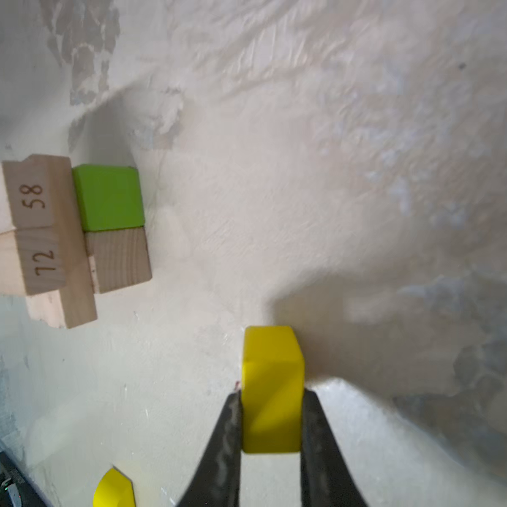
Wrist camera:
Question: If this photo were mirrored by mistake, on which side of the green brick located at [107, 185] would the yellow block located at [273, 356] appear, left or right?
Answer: left

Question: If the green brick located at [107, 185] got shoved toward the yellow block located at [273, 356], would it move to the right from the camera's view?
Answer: yes

